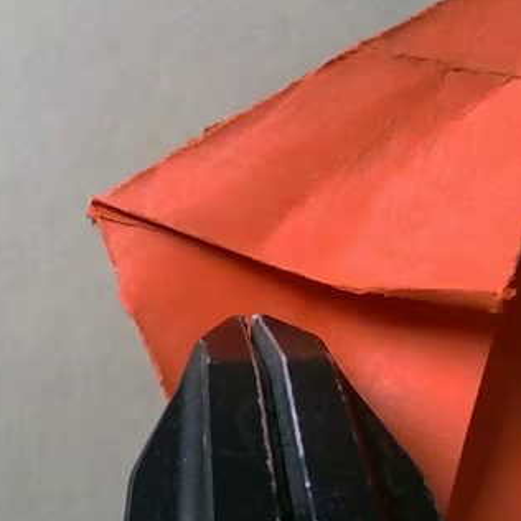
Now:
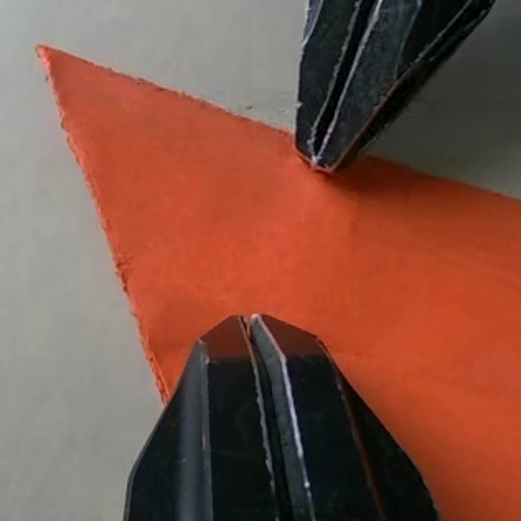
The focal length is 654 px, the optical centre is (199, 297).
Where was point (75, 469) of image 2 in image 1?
out of view
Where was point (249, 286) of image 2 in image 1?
hidden
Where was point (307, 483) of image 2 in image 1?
on the gripper
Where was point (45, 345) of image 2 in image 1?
out of view
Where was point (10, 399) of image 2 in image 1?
out of view
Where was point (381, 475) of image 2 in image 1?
on the gripper
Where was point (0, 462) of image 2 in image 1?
out of view
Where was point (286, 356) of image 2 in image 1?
on the gripper
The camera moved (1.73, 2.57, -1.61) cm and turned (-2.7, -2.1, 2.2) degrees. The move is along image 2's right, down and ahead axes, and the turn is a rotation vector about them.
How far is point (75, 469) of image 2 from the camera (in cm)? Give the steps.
Match in image 1: out of view, so can't triangulate
Depth by eye ≈ 9.8 cm
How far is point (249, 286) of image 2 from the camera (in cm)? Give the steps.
Match in image 1: hidden, so can't triangulate
Depth by eye ≈ 10.6 cm
